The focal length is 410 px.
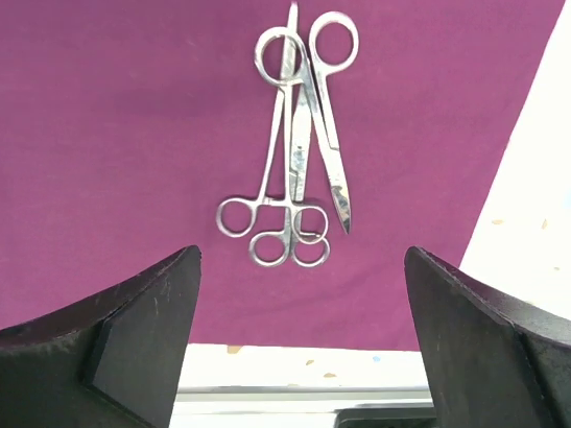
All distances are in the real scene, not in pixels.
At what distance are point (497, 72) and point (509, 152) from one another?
54 mm

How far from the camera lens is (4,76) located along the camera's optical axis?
21.6cm

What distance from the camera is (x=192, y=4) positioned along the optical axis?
203 mm

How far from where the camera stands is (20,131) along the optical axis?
0.231m

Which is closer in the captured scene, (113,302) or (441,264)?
(113,302)

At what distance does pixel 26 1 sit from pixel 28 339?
7.73 inches

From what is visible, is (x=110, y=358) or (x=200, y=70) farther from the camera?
(x=200, y=70)

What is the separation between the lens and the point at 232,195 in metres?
0.257

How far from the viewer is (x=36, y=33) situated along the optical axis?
20.7 centimetres

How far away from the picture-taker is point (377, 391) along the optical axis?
364mm

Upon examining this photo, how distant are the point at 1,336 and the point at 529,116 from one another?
0.895ft

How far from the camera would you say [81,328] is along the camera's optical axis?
0.256 ft

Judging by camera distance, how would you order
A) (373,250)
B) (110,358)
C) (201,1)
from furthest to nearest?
(373,250), (201,1), (110,358)

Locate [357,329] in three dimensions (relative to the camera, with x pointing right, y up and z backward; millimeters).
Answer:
(57, -90, -321)

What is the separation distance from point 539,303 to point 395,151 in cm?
19.1

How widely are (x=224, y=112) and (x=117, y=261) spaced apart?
0.416ft

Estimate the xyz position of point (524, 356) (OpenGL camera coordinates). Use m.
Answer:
(0.041, -0.024, -0.068)

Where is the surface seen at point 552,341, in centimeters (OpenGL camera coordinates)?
(4.2, -2.0, -6.2)

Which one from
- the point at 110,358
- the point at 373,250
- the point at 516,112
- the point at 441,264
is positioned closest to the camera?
the point at 110,358

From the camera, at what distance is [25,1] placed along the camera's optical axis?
0.199 metres

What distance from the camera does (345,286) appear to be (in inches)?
11.76

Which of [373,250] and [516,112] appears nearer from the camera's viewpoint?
[516,112]

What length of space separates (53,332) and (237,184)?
0.600 feet
